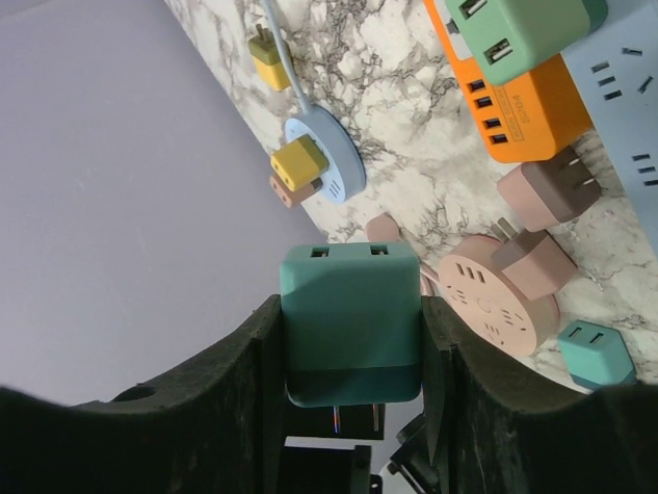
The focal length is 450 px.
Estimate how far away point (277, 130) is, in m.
0.629
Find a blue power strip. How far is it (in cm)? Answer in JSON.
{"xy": [647, 67], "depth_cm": 16.5}
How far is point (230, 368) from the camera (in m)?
0.084
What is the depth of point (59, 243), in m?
0.660
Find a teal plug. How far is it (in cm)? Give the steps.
Pixel: (349, 283)
Endpoints: (347, 243), (357, 403)
Apparent size = √((357 − 347)² + (403 − 243)²) = 160 px
Actual size ≈ 4.7 cm
Depth = focal length × actual size ÷ apparent size = 450 × 4.7 ÷ 160 = 13.2 cm
